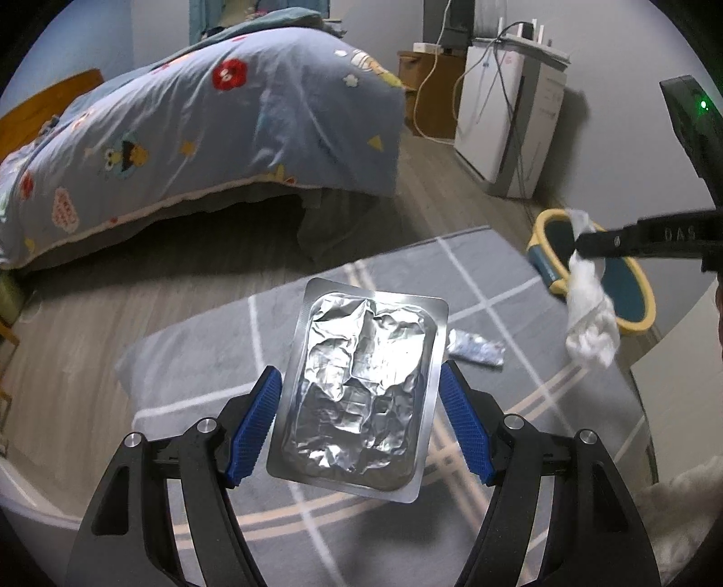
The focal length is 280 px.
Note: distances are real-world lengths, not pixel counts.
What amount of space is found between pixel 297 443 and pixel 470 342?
0.204 meters

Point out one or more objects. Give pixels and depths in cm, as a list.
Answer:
- crumpled silver foil tray (362, 393): 10.7 cm
- blue patterned duvet (190, 136): 42.3 cm

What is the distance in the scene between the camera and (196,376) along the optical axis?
0.758ft

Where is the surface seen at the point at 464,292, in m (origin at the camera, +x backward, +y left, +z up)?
(-0.305, -0.118, 0.006)

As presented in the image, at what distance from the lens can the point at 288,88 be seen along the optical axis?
15.67 inches

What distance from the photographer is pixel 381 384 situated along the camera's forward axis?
109mm

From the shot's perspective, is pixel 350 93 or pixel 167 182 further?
pixel 167 182

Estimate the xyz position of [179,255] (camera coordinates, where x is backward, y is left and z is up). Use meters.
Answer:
(-0.676, 0.531, 0.124)

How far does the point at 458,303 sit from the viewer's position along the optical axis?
29.7cm

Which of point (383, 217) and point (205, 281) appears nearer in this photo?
point (205, 281)

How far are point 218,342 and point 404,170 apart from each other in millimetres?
982

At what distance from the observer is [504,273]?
0.324 m

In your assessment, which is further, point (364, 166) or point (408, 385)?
point (364, 166)

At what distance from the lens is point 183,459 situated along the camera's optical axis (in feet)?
0.175

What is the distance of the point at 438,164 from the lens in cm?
107.1

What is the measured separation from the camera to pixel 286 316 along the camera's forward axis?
0.280 m

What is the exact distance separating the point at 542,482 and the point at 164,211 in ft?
2.819

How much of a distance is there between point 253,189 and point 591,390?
0.696 meters
